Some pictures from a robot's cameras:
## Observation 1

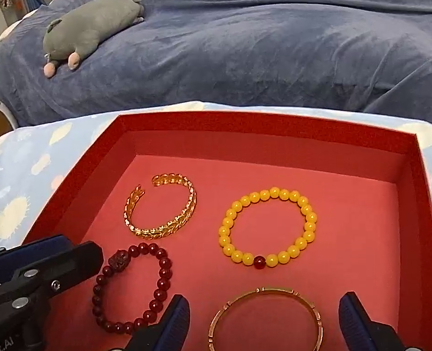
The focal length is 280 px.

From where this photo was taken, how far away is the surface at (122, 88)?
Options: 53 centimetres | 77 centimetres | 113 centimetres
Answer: 77 centimetres
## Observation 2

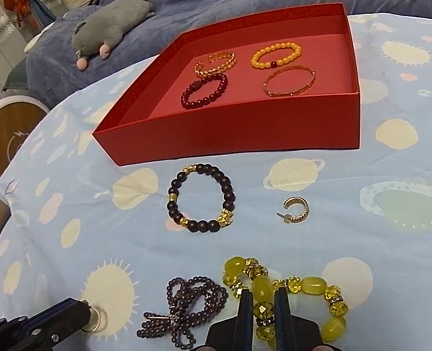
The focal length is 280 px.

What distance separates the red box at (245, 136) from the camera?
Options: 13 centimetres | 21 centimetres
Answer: 21 centimetres
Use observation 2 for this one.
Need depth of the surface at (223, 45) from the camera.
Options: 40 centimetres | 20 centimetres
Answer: 40 centimetres
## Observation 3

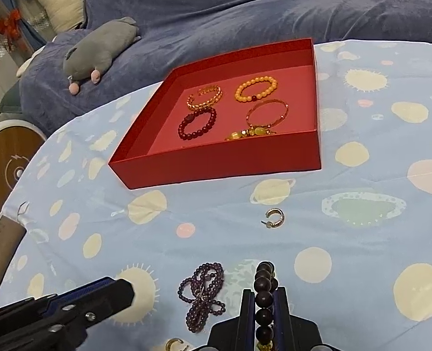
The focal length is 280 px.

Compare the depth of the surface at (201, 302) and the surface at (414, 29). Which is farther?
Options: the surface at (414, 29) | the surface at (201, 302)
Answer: the surface at (414, 29)
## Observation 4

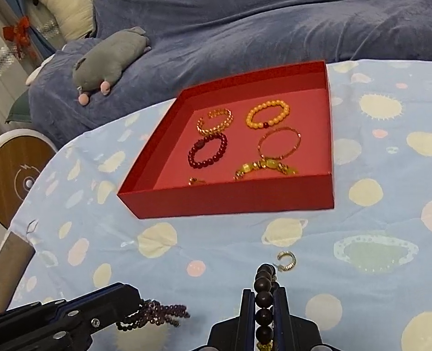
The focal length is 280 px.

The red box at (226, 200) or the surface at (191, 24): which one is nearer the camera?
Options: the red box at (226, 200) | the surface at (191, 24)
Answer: the red box at (226, 200)
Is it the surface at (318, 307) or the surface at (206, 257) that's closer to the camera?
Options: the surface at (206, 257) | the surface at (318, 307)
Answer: the surface at (318, 307)
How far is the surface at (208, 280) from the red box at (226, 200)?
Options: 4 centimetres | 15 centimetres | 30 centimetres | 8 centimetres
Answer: 8 centimetres
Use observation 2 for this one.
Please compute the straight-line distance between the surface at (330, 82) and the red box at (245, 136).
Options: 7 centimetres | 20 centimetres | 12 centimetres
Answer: 12 centimetres
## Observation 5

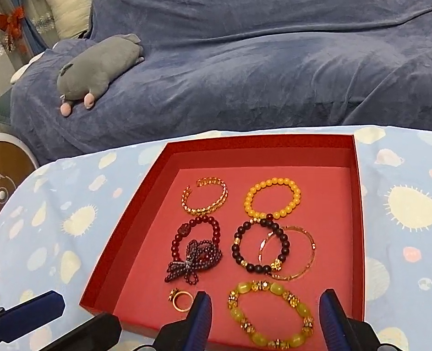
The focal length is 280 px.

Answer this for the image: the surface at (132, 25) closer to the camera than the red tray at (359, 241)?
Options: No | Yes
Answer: No
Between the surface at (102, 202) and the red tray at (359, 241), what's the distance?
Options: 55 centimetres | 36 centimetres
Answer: 36 centimetres
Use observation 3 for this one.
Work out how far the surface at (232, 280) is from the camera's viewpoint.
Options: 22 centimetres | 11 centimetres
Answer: 22 centimetres
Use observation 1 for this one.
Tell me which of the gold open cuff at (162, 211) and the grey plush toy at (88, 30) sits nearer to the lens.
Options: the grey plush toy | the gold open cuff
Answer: the gold open cuff
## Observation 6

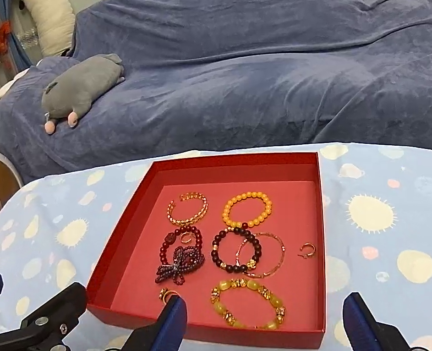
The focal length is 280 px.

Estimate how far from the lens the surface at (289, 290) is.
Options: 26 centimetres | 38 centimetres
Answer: 26 centimetres
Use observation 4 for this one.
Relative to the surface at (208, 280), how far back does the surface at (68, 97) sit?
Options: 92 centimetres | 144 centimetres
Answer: 92 centimetres
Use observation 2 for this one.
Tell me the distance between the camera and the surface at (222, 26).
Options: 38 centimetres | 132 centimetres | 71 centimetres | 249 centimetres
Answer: 38 centimetres
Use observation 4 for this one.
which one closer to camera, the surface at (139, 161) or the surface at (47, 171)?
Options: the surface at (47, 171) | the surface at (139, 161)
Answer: the surface at (139, 161)
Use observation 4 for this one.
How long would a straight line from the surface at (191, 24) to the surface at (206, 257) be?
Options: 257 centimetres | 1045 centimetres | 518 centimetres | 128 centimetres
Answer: 128 centimetres
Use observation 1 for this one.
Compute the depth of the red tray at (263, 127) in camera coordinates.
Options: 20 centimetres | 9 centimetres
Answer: 20 centimetres
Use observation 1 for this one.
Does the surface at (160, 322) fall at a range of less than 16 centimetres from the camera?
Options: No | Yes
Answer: Yes
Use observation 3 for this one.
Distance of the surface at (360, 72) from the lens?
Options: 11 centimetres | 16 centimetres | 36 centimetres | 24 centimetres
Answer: 36 centimetres
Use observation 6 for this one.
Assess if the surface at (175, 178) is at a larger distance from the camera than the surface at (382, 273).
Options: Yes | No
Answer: Yes
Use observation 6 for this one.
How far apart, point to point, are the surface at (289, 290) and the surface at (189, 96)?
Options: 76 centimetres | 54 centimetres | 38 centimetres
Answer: 76 centimetres
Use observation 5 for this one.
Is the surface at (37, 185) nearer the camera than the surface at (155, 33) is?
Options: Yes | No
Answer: Yes
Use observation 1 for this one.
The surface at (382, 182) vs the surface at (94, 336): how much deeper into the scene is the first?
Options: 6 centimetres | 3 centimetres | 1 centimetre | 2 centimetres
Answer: 3 centimetres
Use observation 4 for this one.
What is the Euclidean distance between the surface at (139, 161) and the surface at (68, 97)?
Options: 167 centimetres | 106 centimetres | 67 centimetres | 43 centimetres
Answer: 106 centimetres
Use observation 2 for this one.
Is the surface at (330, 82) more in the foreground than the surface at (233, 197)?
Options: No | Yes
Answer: No
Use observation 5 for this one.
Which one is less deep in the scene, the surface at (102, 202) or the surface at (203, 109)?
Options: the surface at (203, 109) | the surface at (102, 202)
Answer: the surface at (102, 202)
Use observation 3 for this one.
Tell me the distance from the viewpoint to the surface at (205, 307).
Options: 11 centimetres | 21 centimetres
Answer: 21 centimetres
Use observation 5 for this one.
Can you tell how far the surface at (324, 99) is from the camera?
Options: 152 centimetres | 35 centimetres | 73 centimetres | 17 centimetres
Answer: 73 centimetres
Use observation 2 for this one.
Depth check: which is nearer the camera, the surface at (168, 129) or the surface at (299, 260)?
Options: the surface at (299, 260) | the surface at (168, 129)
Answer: the surface at (299, 260)
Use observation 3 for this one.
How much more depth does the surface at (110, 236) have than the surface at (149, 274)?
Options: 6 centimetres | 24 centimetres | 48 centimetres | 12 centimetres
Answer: 6 centimetres
